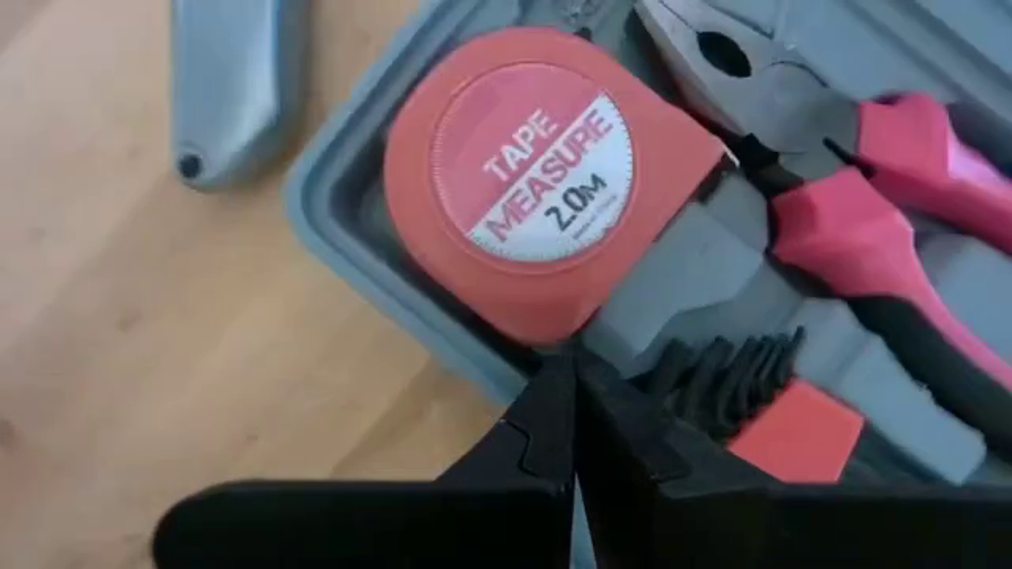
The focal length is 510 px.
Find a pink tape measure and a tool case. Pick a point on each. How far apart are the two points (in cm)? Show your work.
Pink tape measure: pixel (549, 163), depth ~ 10.0 cm
Tool case: pixel (704, 291), depth ~ 10.7 cm
Difference in the image plane ~ 4.1 cm
Depth difference = 10.7 - 10.0 = 0.7 cm
Distance = sqrt(difference in the image plane**2 + depth difference**2) = sqrt(4.1**2 + 0.7**2) = 4.2 cm
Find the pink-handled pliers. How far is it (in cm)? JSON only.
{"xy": [845, 158], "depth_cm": 11.7}
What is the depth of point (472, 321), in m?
0.114
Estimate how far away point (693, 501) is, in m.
0.047
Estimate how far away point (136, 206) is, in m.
0.127
